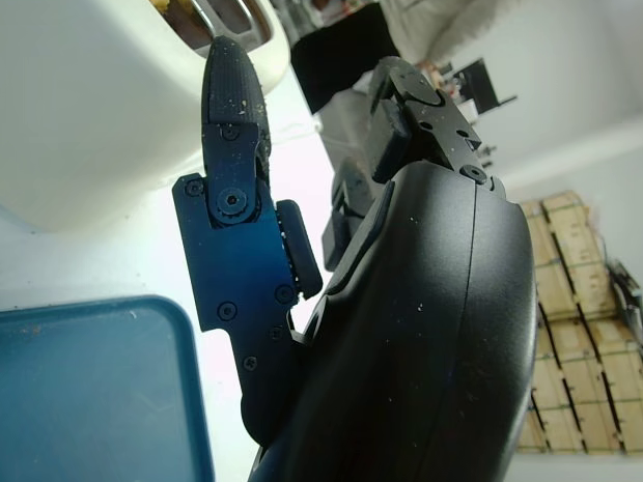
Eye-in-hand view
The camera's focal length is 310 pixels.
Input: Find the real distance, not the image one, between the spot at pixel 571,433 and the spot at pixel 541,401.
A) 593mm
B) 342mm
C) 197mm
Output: B) 342mm
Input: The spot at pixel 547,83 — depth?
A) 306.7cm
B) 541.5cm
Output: A) 306.7cm
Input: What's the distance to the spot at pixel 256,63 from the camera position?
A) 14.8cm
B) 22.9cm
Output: A) 14.8cm
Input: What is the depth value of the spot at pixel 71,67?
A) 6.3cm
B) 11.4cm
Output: B) 11.4cm
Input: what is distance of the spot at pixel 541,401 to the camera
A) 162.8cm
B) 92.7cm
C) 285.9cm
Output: C) 285.9cm
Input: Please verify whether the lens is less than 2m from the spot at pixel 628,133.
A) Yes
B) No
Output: B) No
